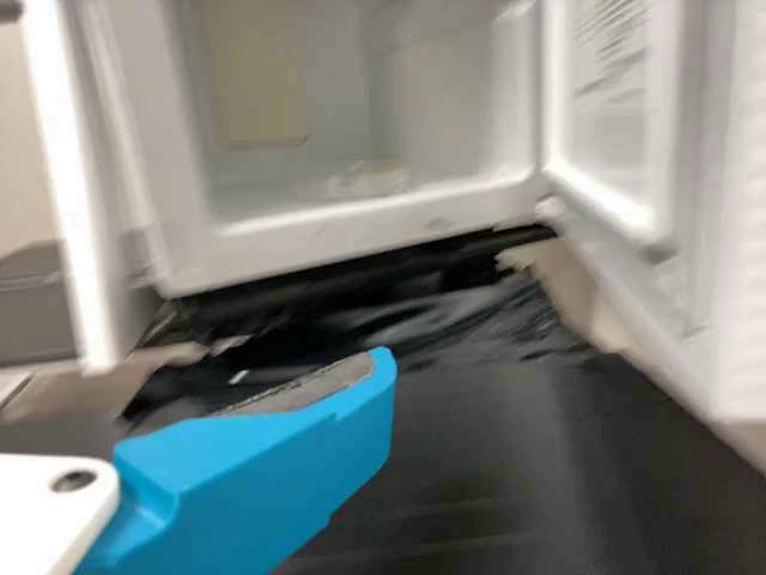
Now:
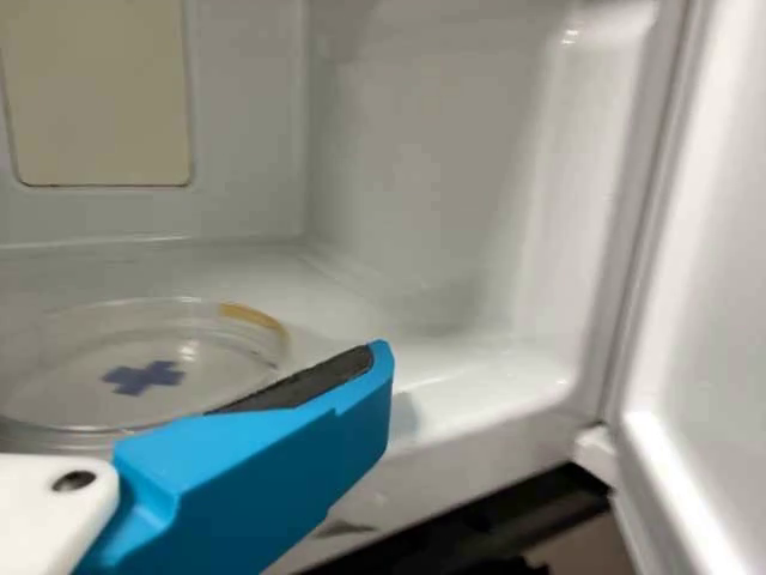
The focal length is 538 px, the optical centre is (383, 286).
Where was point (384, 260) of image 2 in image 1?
[425, 147]
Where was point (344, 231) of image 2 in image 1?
[398, 141]
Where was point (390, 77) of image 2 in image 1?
[415, 43]
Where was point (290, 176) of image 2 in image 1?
[360, 118]
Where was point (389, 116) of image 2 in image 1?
[417, 65]
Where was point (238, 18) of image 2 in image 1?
[323, 28]
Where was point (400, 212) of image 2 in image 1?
[430, 116]
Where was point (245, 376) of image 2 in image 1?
[375, 179]
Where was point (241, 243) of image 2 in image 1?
[336, 163]
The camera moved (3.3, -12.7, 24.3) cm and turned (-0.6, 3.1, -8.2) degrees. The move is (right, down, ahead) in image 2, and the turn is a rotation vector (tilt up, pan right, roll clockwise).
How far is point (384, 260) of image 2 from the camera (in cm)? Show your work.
In image 1: (425, 147)
Lens distortion: small
Without the rotation = (425, 147) rotated by (0.6, -3.1, 8.2) degrees = (416, 147)
Disparity in y = 147 - 260 = -113 px
Pixels from centre = 147 - 286 = -139 px
Depth = (focal length * move down - pixels from centre * move ahead) / disparity = (538 * (-12.7) - (-139) * 24.3) / (-113) = (-6832.6 - (-3377.7)) / (-113) = -3454.9 / (-113) = 30.6 cm
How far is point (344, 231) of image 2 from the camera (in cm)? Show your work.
In image 1: (398, 141)
Lens distortion: small
Without the rotation = (398, 141) rotated by (0.6, -3.1, 8.2) degrees = (390, 137)
Disparity in y = 137 - 231 = -94 px
Pixels from centre = 137 - 286 = -149 px
Depth = (focal length * move down - pixels from centre * move ahead) / disparity = (538 * (-12.7) - (-149) * 24.3) / (-94) = (-6832.6 - (-3620.7)) / (-94) = -3211.9 / (-94) = 34.2 cm
